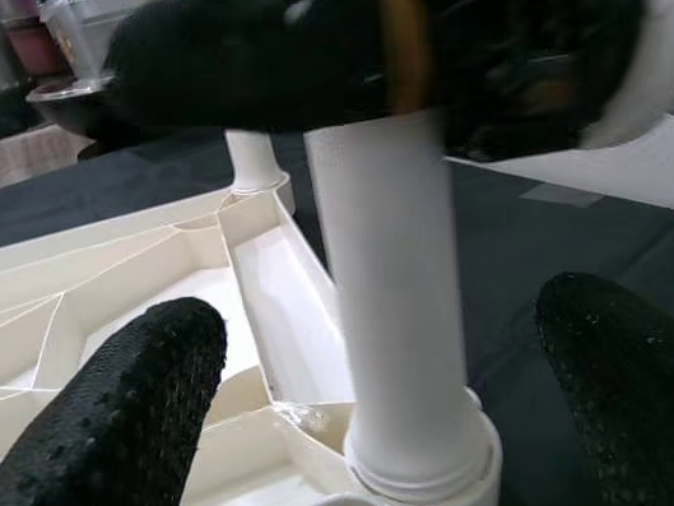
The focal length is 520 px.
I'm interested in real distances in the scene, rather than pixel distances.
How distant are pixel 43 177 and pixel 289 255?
0.525m

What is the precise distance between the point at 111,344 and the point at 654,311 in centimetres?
8.5

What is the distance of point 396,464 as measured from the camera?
16.8 cm

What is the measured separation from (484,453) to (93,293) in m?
0.296

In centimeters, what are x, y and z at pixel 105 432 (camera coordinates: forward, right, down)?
(6.0, -2.7, 2.1)

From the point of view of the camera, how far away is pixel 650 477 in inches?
2.56

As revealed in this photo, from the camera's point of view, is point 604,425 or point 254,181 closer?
point 604,425

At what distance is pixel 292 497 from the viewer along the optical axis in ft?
0.690

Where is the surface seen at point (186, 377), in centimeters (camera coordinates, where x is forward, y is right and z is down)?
(8.2, -2.4, 2.0)

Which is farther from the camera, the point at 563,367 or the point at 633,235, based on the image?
the point at 633,235

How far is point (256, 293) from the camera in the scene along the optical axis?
0.363m

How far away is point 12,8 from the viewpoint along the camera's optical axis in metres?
0.974

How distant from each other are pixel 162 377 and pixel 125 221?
0.397m

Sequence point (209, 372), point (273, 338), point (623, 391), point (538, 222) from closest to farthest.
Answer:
point (623, 391) < point (209, 372) < point (273, 338) < point (538, 222)

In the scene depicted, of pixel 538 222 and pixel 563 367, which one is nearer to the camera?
pixel 563 367

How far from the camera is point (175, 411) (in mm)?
77

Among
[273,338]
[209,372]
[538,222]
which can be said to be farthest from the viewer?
[538,222]

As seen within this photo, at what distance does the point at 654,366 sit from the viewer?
0.225 feet

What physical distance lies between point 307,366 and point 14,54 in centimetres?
102.6

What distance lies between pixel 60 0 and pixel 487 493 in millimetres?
920

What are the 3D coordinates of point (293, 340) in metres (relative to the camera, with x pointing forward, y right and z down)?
(0.305, -0.026, 0.052)

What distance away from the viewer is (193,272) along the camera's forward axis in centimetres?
41.3

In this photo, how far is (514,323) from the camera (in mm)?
304
